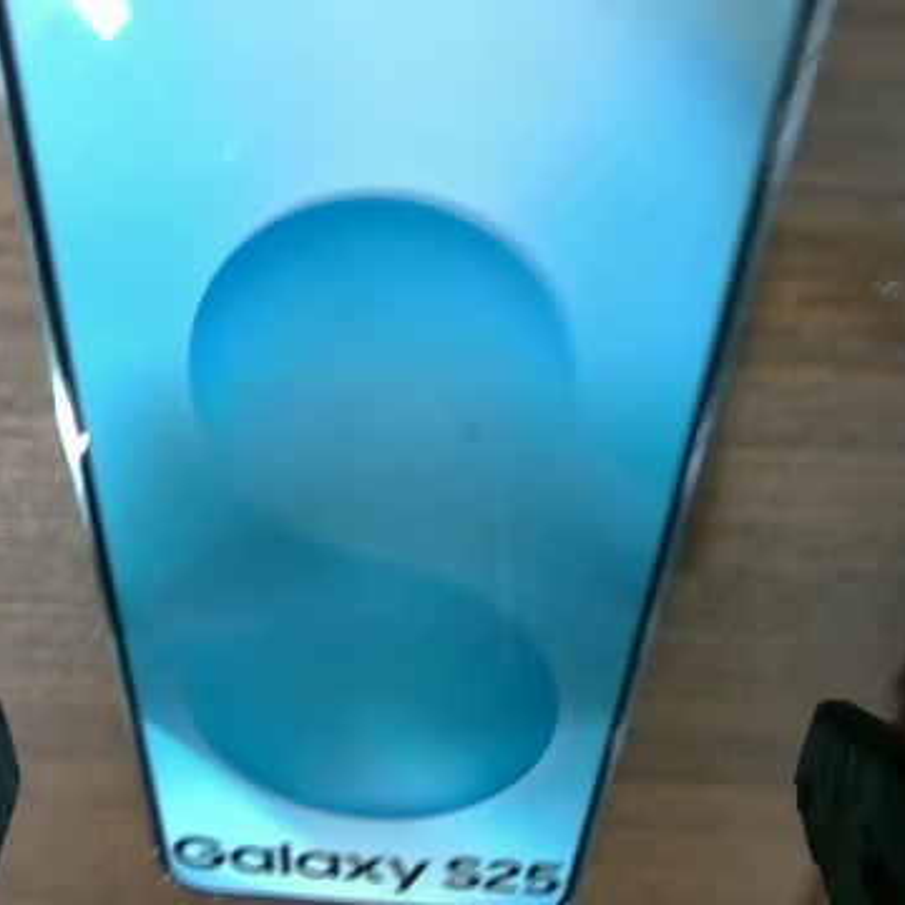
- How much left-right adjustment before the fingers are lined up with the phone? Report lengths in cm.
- About 0.1 cm to the left.
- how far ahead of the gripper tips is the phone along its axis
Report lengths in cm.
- 0.8 cm or so.
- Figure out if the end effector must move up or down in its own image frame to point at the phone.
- Up, in the camera frame.
